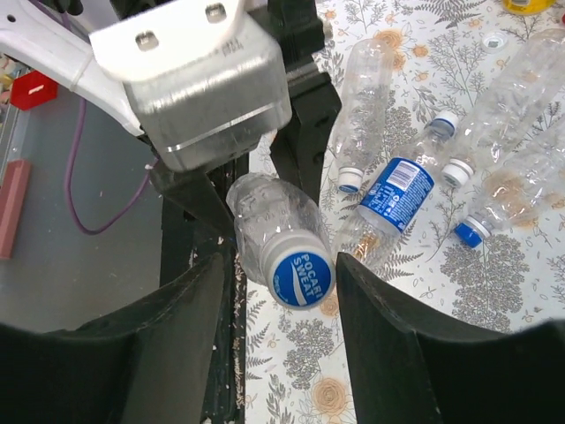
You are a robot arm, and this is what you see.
which direction does the blue cap seen at (465,233) need to be dragged to reach the white cap seen at (350,177), right or left?
=> Left.
Is 10 centimetres forward too far, in the sense that the gripper's fingertips would go past the white cap seen at (350,177)? (yes/no)
=> No.
